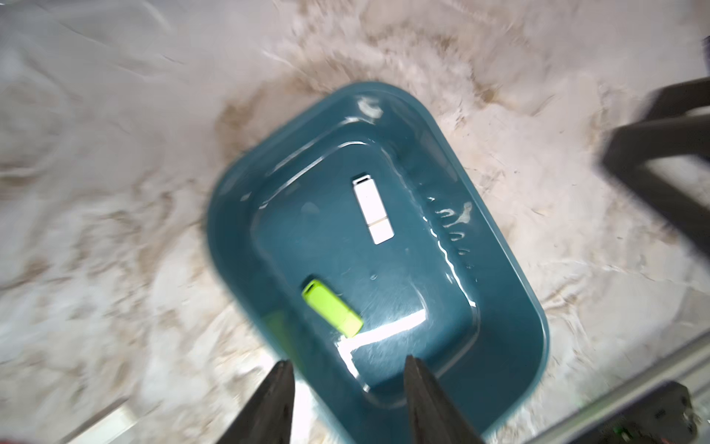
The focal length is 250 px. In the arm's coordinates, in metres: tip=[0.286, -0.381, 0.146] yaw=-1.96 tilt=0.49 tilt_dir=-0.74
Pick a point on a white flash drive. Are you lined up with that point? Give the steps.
White flash drive: at (363, 184)
Spot straight below the gripper: (327, 291)
Gap right in the picture ≈ 0.031 m
Gap up in the picture ≈ 0.085 m
Picture right, in the arm's axes = (cos(yaw), sin(yaw)) = (cos(-1.96), sin(-1.96)) = (-0.379, -0.925)
Picture up, in the arm's axes = (-sin(yaw), cos(yaw)) = (0.925, -0.379)
Move = gap right × picture right + gap up × picture up = 0.031 × (-0.379, -0.925) + 0.085 × (0.925, -0.379) = (0.067, -0.061) m
Goal = tip + move = (0.286, -0.381) + (0.067, -0.061) = (0.353, -0.442) m
Distance to move = √(0.067² + (-0.061)²) = 0.091 m
Lined up (within 0.02 m)? 0.091 ≥ 0.02, so no
